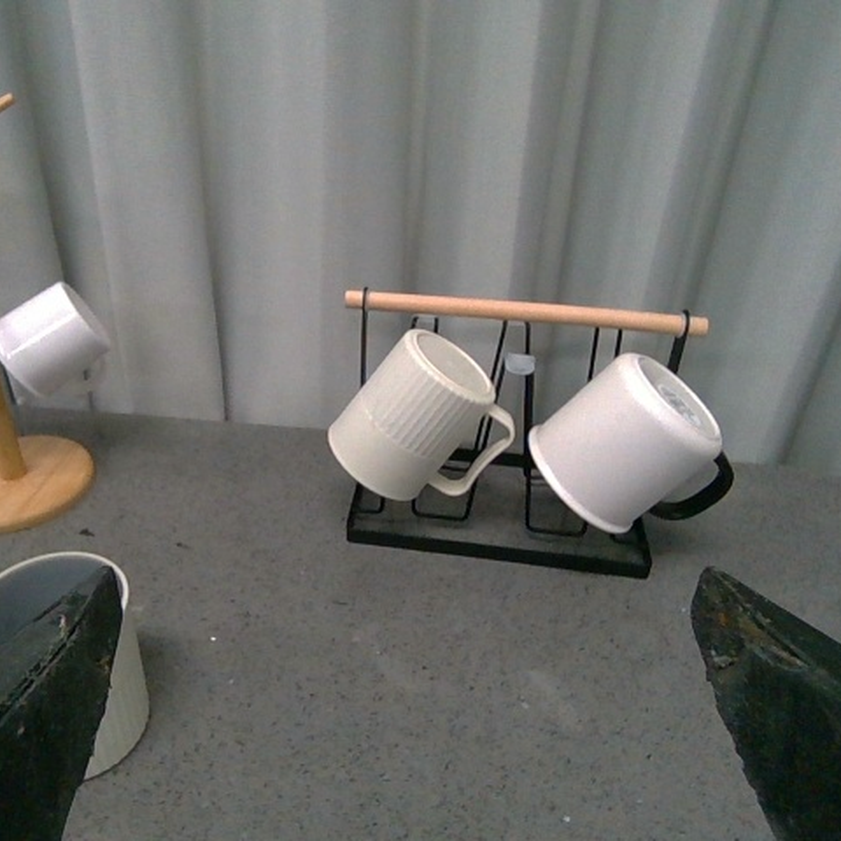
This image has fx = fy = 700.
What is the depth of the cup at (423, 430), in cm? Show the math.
Physical size ≈ 11.1 cm
Edge pixels: (375, 491), (476, 365)
Size in pixels = √((476 - 375)² + (491 - 365)²) = 161 px
Distance from the camera = focal length × physical size / size in pixels = 700 × 11.1 / 161 = 48.3 cm
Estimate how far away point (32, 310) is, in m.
0.526
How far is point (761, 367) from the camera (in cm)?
60.8
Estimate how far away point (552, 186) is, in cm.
57.2
